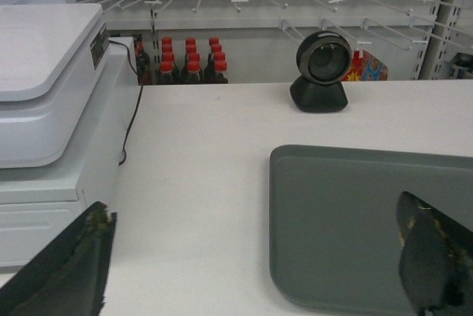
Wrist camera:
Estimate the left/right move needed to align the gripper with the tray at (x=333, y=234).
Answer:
11.7 cm to the right.
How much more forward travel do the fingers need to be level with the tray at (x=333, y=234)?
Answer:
21.4 cm.
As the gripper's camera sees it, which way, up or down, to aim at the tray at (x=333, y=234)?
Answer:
Down.
